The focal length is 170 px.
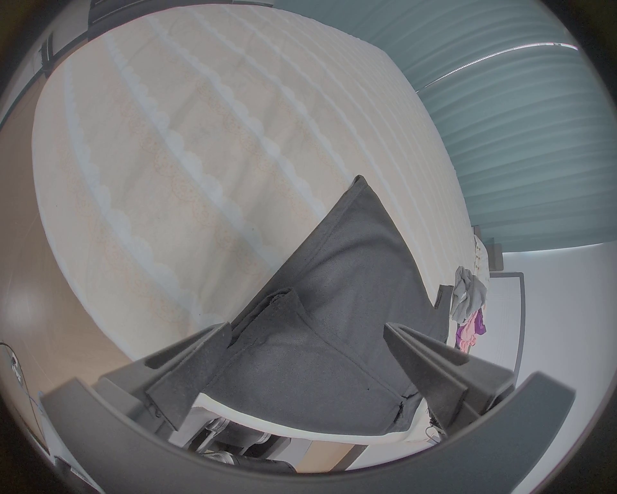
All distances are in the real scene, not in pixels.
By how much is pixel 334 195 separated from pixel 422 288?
0.930 ft

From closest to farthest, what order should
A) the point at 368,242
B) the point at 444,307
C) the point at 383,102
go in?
the point at 368,242
the point at 383,102
the point at 444,307

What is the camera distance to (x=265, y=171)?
15.5 cm

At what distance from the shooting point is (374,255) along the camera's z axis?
0.223 metres

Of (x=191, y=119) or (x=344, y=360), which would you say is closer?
(x=191, y=119)

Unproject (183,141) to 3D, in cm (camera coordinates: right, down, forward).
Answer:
(-11.2, -9.5, 11.3)

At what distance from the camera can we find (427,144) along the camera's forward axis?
49.5 cm

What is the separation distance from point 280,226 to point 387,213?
178 millimetres

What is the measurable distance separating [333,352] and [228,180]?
0.217 meters

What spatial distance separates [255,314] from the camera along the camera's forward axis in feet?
0.453

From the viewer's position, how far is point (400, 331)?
7.9 cm

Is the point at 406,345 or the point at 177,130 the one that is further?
the point at 177,130

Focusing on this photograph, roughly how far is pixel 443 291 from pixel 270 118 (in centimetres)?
55.4

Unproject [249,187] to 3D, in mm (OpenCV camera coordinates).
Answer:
(-54, -55, 146)

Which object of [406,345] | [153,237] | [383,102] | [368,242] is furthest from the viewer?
[383,102]

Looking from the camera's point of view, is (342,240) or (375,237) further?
(375,237)

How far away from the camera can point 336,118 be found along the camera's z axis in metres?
0.217

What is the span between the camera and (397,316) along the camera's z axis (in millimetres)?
253

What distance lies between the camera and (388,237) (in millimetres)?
245

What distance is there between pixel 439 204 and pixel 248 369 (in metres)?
0.631

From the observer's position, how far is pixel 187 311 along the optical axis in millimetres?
111

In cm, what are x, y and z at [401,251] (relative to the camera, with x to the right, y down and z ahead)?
(16.4, 0.9, 26.6)

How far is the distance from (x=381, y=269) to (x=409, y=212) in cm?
15.6
